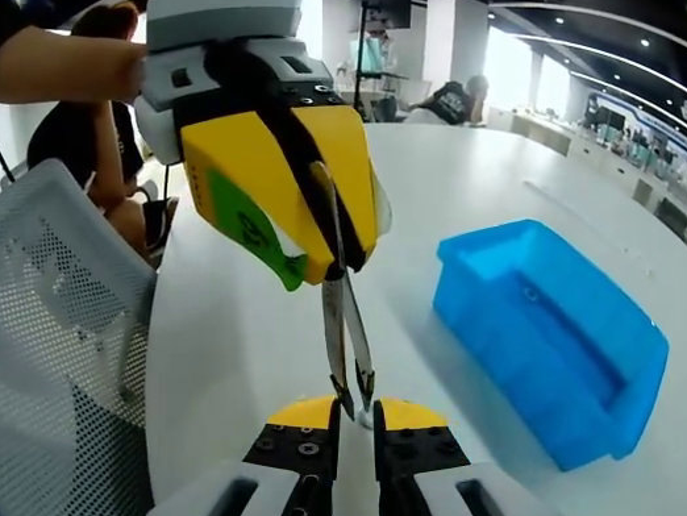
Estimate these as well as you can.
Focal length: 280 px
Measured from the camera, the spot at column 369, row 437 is 4.7 inches away.
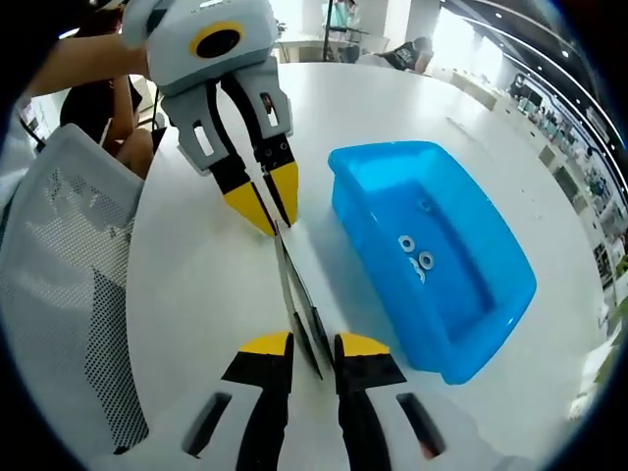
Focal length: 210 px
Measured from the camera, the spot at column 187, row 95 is 3.4 inches away.
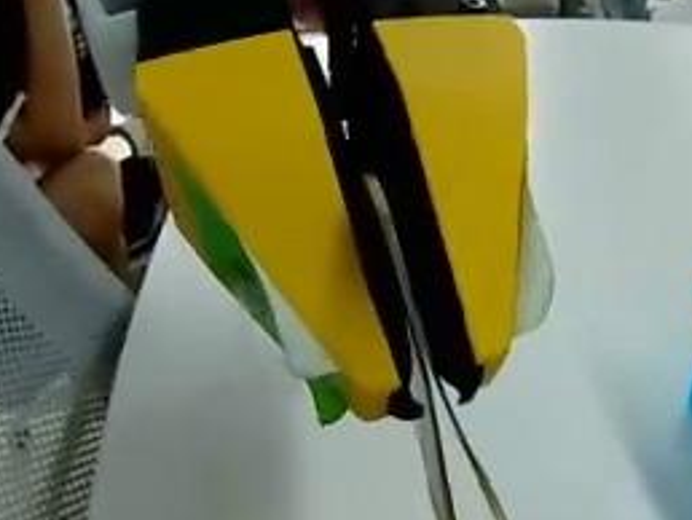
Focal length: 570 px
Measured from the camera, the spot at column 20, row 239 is 8.7 inches away.
